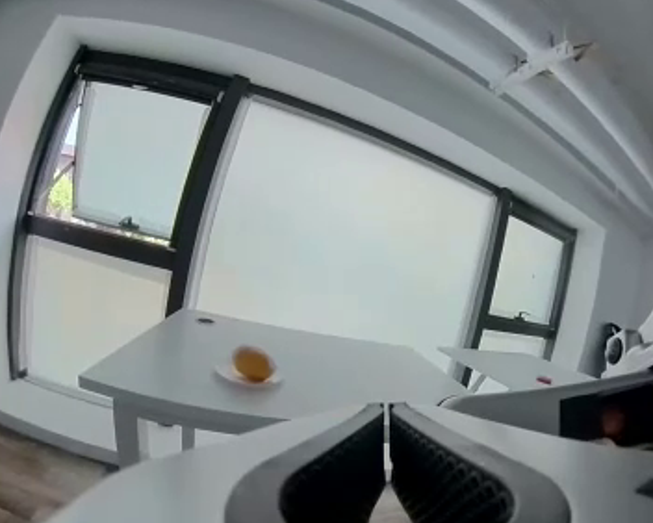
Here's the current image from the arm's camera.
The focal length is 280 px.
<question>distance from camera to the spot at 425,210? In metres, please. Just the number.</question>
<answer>1.49</answer>
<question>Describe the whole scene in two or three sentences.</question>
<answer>A gripper with dark textured fingertips points toward a white table carrying a small white plate with a rounded orange-brown item and a small dark object near the table's far edge. Behind it is a wide, dark-framed window with frosted panes, and another white table with a small red item stands to the right. The walls are white, pipes run along the ceiling, and a bit of wood-look floor shows at bottom left.</answer>
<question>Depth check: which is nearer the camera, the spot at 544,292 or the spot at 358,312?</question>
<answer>spot at 358,312</answer>
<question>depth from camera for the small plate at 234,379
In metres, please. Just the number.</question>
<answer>0.54</answer>
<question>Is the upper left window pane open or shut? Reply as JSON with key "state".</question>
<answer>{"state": "open"}</answer>
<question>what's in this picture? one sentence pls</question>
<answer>A gripper's view of a white room with white tables, one holding a white plate with an orange-brown item on it, in front of dark-framed frosted windows.</answer>
